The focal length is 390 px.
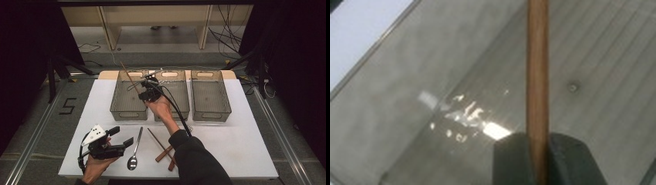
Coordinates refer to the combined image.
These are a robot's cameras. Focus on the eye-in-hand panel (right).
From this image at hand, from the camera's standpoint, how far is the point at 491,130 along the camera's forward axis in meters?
0.253

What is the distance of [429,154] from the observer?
25.6 cm

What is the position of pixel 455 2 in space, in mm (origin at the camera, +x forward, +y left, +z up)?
(251, 23, 56)

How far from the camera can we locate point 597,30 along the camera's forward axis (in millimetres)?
270

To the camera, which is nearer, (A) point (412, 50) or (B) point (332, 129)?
(B) point (332, 129)

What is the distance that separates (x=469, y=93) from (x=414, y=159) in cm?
5.9

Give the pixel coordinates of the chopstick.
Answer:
(535, 48)

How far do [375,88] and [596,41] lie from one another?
0.481 ft

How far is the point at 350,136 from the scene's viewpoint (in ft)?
0.727

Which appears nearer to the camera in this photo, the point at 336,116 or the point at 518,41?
the point at 336,116

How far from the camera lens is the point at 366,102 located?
8.78 inches

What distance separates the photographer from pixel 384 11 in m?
0.344

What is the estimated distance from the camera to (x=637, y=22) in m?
0.265

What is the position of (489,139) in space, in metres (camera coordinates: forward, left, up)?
(0.250, 0.002, -0.031)

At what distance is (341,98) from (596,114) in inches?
5.80

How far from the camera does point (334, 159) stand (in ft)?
0.701

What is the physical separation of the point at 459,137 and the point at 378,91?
0.060m

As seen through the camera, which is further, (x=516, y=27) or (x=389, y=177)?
(x=516, y=27)
